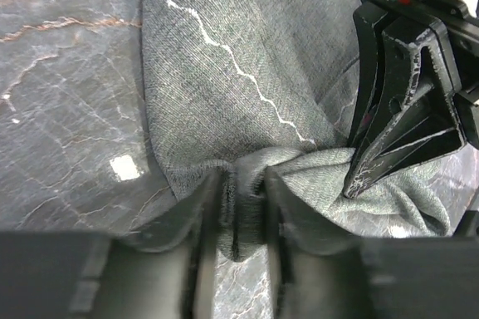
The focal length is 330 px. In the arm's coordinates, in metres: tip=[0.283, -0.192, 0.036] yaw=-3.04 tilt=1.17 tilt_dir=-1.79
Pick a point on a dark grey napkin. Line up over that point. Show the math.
Dark grey napkin: at (251, 51)
Going straight down, the gripper lands at: (241, 174)
Error right in the picture: about 0.015 m
Error up in the picture: about 0.068 m
Picture right, in the arm's axes = (cos(yaw), sin(yaw)) = (cos(-3.04), sin(-3.04)) = (-0.995, -0.101)
Picture up, in the arm's axes = (-sin(yaw), cos(yaw)) = (0.101, -0.995)
Move = error right * picture right + error up * picture up = 0.015 * (-0.995, -0.101) + 0.068 * (0.101, -0.995) = (-0.008, -0.069) m
New position = tip + move = (0.283, -0.192) + (-0.008, -0.069) = (0.275, -0.261) m
Distance to move = sqrt((-0.008)^2 + (-0.069)^2) = 0.069 m
Lined up before moving (within 0.02 m)? 0.069 >= 0.02, so no
